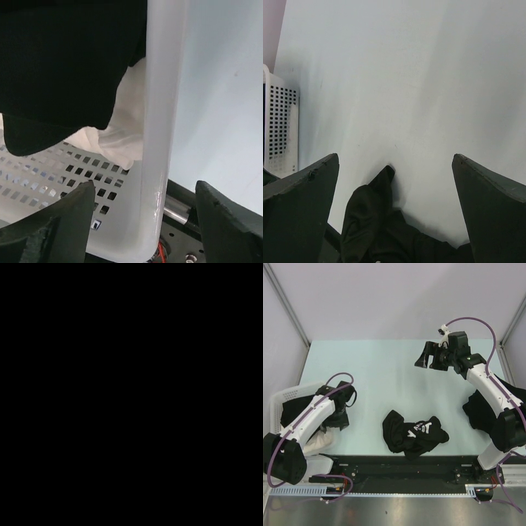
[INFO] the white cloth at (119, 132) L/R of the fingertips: Left
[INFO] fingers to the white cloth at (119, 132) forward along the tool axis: 2in
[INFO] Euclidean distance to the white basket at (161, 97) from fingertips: 3in
